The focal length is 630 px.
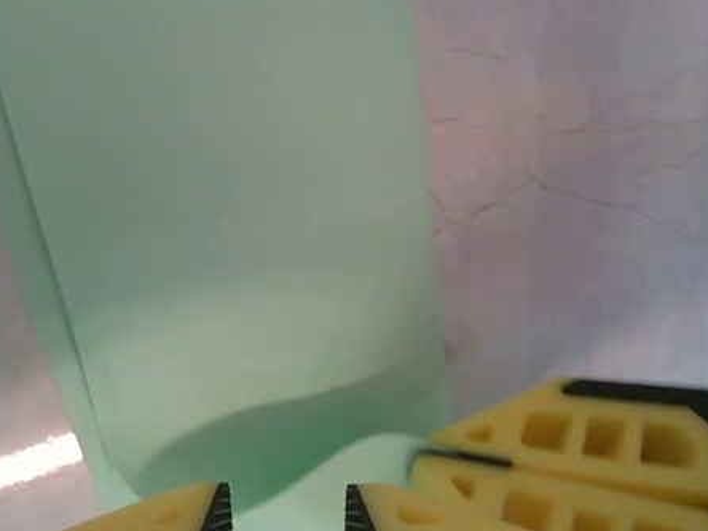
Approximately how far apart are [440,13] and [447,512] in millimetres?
119

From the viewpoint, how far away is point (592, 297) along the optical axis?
22.4cm

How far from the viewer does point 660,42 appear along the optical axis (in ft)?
0.718

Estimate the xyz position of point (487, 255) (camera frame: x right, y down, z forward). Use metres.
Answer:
(0.037, -0.003, 0.184)

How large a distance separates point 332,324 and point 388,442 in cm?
3.4

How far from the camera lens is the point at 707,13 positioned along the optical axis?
23.5 cm

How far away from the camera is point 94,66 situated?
10.5cm

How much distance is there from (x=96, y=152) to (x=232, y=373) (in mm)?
55

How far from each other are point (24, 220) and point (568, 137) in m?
0.157

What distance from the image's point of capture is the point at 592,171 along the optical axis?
209 millimetres

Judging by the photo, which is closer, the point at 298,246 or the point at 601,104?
the point at 298,246

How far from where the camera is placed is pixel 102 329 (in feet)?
0.376

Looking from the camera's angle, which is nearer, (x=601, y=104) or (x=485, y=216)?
(x=485, y=216)

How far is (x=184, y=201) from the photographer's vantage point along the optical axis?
0.396 feet

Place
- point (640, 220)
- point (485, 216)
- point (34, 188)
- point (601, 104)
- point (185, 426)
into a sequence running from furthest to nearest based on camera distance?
point (640, 220) → point (601, 104) → point (485, 216) → point (185, 426) → point (34, 188)

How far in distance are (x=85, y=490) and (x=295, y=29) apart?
0.337 feet

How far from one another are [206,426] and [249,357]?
0.058 ft

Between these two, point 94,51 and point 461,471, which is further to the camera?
point 461,471

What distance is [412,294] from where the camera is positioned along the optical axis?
0.167 metres

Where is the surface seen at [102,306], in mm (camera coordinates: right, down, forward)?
(-47, 8, 114)

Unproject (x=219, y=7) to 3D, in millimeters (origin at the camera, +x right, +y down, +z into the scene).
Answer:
(-26, -49, 118)

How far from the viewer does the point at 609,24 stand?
0.199 meters

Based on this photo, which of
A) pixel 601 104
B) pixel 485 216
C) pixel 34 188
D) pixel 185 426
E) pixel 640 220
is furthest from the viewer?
pixel 640 220
